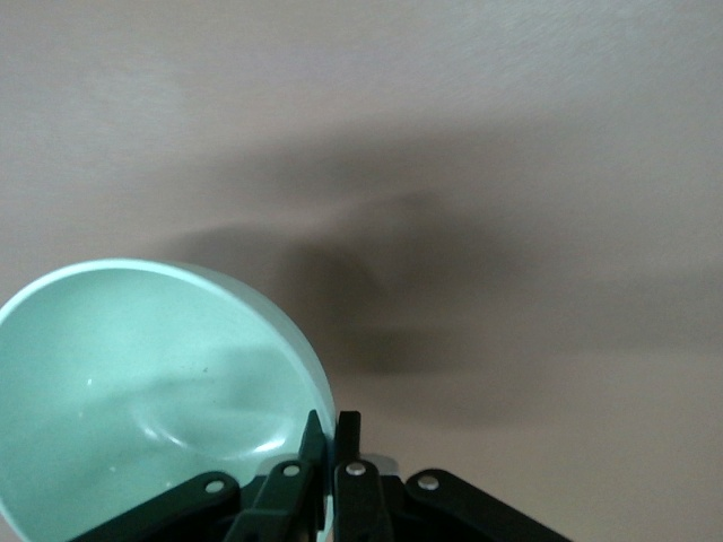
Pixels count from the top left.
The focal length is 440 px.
Which one is more distant from the lens: the point at [147, 489] or the point at [115, 168]? Answer in JSON.
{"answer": "point at [115, 168]"}
What's the depth of the point at [70, 199] in this frame? Report lengths in metres. Answer in JSON.
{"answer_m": 0.248}
The point at [189, 131] or the point at [68, 523], which one's closer? Answer in JSON.
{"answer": "point at [68, 523]"}
Length of the straight line joining the point at [68, 523] and the point at [278, 128]? Report lengths in metres. Answer in JSON.
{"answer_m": 0.183}
Estimate how far from the lens the point at [278, 128] is. Report lengths in metres. Answer in JSON.
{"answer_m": 0.205}
Is the point at [530, 278] out past 0.1 metres from the camera? Answer in JSON.
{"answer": true}
How far does the point at [530, 278] sit from the point at [189, 131]? Report lengths in metres. Answer in JSON.
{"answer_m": 0.180}
